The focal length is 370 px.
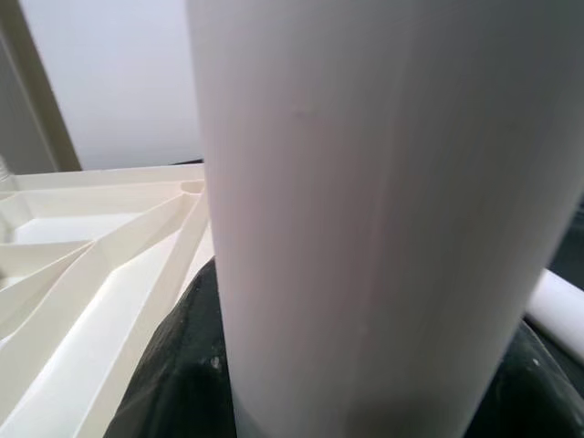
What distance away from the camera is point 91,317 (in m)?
0.25

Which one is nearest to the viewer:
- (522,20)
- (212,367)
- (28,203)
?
(522,20)

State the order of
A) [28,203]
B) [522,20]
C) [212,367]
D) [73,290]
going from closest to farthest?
[522,20], [212,367], [73,290], [28,203]

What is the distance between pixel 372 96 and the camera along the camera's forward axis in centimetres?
4.1

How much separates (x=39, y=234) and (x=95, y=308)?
0.493ft

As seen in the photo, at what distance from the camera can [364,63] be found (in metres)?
0.04

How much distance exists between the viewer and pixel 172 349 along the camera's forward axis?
0.06m

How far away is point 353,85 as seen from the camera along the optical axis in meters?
0.04

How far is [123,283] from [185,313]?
238 mm

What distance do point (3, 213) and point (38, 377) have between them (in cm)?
24.0

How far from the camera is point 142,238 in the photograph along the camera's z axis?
0.33 m

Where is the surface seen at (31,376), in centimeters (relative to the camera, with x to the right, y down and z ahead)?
(-14.4, 8.9, 20.1)

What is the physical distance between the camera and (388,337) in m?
0.05

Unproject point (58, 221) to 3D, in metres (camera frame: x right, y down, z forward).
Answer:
(-0.236, 0.008, 0.370)

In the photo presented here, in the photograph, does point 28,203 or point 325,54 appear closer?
point 325,54

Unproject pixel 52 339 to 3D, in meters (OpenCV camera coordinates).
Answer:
(-0.148, 0.078, 0.225)

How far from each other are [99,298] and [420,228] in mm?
272

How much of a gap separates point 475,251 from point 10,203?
1.479ft

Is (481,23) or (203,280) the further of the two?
(203,280)

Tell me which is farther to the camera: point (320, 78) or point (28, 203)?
point (28, 203)

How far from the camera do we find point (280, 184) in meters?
0.05

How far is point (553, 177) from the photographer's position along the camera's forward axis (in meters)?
0.05

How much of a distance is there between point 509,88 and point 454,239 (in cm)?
1.9
